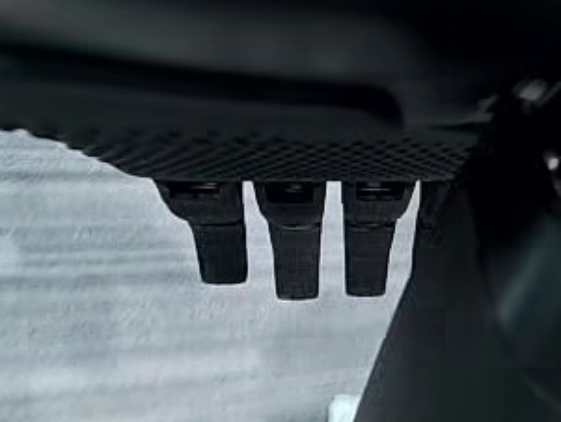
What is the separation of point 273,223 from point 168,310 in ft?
1.640

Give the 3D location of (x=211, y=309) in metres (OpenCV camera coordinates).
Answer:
(-0.074, 0.108, 0.628)

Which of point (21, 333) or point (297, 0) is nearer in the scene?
point (297, 0)

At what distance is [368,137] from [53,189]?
0.630 meters

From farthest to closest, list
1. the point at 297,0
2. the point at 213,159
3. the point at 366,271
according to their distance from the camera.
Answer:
the point at 366,271, the point at 213,159, the point at 297,0

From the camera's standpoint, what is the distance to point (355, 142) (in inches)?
3.19

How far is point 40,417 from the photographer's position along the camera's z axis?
1.914ft

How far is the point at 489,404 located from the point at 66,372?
23.62 inches

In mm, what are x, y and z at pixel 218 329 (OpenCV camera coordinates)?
(-66, 130, 622)

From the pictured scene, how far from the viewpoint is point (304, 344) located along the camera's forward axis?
625mm

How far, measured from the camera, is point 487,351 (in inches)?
2.56

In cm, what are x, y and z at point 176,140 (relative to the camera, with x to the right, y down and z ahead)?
(-1.4, -0.9, 8.1)

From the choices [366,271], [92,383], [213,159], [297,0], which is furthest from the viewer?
[92,383]

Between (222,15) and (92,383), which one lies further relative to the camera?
(92,383)

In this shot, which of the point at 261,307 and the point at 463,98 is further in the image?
the point at 261,307

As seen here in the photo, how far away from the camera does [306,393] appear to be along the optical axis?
609 millimetres

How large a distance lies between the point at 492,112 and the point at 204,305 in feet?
1.909

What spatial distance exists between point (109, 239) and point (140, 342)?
11.7 centimetres

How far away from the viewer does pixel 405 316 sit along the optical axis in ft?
0.265

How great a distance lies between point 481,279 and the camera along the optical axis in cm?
6.5

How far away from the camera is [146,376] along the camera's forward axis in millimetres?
602

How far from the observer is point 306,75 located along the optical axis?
0.063 m

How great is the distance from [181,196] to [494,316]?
0.088 metres
